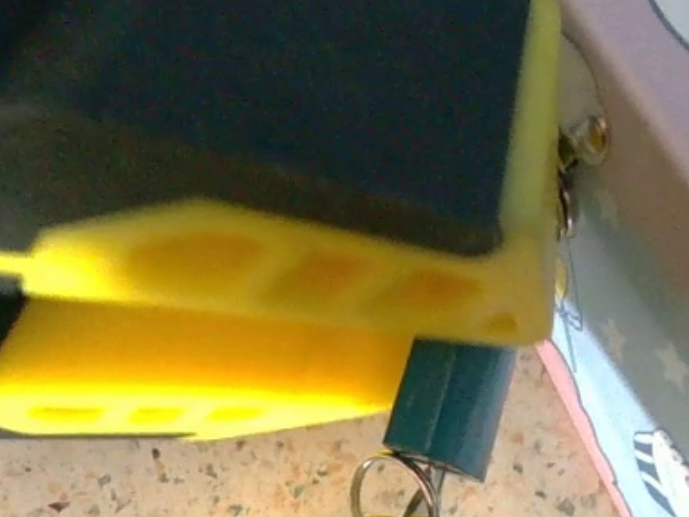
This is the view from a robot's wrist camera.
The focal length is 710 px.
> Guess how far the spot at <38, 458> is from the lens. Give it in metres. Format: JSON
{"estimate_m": 0.138}
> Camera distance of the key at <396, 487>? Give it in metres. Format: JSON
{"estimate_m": 0.132}
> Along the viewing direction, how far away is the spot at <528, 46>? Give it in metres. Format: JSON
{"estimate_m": 0.067}
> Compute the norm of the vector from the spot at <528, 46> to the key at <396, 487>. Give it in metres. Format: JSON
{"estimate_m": 0.091}
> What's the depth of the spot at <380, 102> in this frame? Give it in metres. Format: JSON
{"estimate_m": 0.054}
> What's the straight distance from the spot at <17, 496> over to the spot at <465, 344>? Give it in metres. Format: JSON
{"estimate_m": 0.095}
